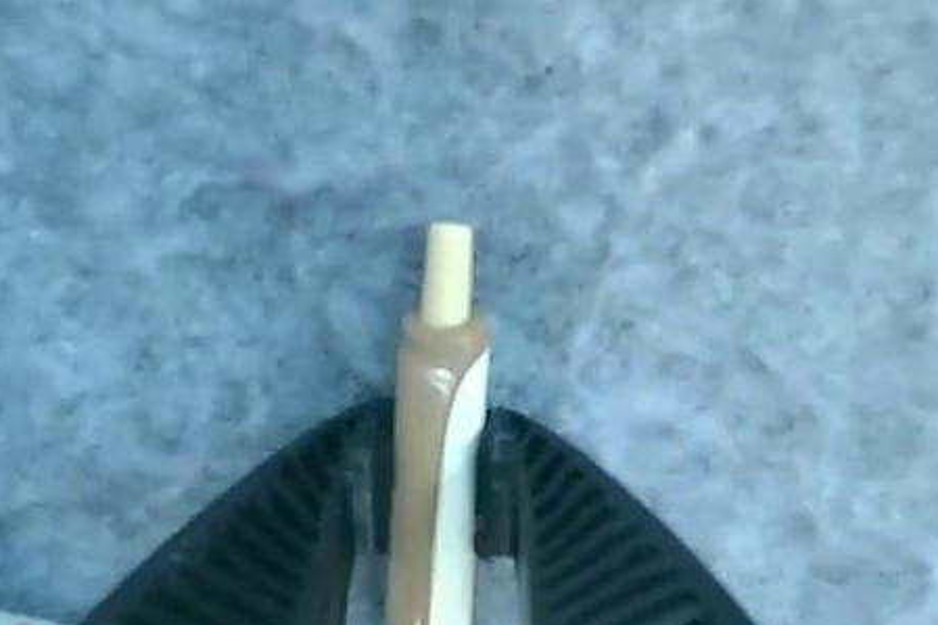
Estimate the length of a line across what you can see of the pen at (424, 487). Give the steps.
True span: about 1.0 cm
Edges: (393, 485), (474, 491)
Span in pixels = sqrt((474 - 393)^2 + (491 - 485)^2) = 81 px
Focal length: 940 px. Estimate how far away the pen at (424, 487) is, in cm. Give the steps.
Depth = focal length * true span / span in pixels = 940 * 1.0 / 81 = 11.6 cm
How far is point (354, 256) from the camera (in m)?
0.127
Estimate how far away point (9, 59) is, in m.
0.122
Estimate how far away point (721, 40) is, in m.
0.126
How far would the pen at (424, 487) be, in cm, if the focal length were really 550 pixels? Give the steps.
Depth = focal length * true span / span in pixels = 550 * 1.0 / 81 = 6.8 cm
